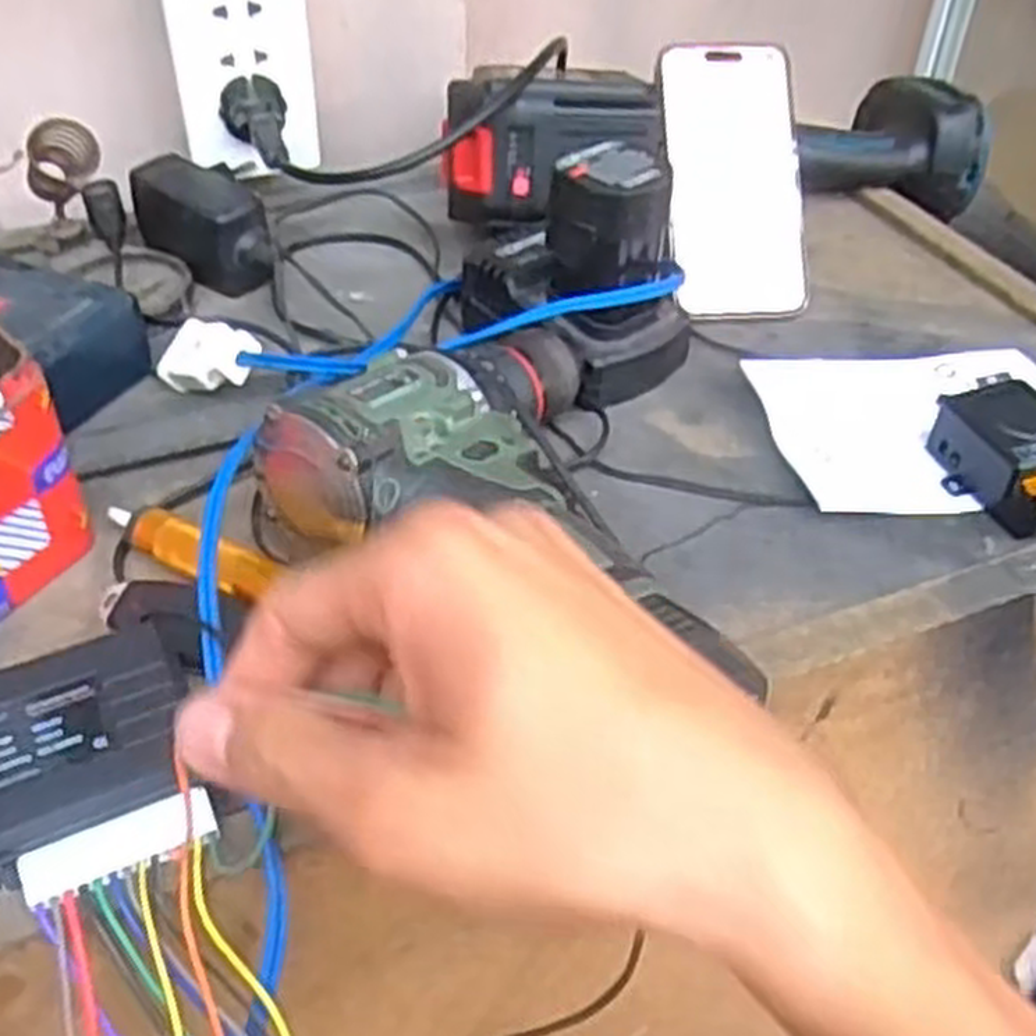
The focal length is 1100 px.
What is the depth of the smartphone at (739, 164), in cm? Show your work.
Edges: (720, 43), (746, 320)
Actual size across the line of sight ≈ 14.3 cm
Size in the image = sqrt((746 - 720)^2 + (320 - 43)^2) = 278 px
Depth = focal length * actual size / size in the image = 1100 * 14.3 / 278 = 56.6 cm
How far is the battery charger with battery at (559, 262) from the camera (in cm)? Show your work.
Edges: (590, 145), (590, 410)
Actual size across the line of sight ≈ 12.0 cm
Size in the image = 410 - 145 = 265 px
Depth = focal length * actual size / size in the image = 1100 * 12.0 / 265 = 49.8 cm
